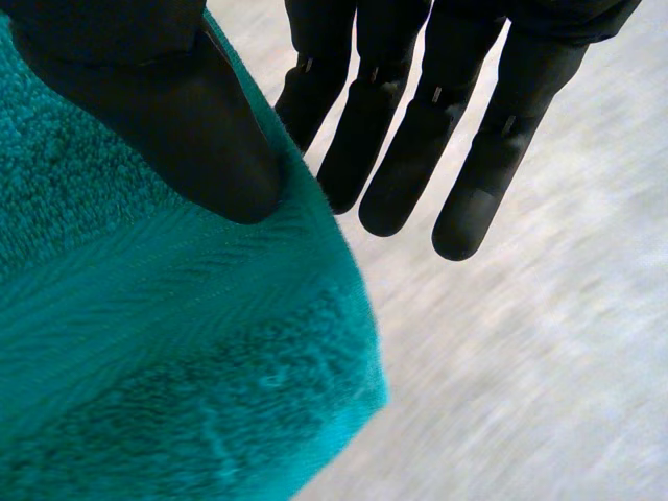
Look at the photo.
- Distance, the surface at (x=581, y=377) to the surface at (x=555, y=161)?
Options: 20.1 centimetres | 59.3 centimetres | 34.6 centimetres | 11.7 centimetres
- 34.6 centimetres
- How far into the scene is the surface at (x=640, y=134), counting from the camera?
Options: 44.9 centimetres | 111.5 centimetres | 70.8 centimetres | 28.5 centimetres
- 70.8 centimetres
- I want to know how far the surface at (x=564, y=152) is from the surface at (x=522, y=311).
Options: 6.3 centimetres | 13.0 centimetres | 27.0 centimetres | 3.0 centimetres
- 27.0 centimetres
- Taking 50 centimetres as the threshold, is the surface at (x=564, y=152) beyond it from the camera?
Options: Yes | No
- Yes
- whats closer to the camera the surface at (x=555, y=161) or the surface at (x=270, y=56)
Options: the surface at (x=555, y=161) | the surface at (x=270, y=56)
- the surface at (x=270, y=56)
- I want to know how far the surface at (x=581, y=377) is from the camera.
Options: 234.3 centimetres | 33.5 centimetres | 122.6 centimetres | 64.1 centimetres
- 64.1 centimetres
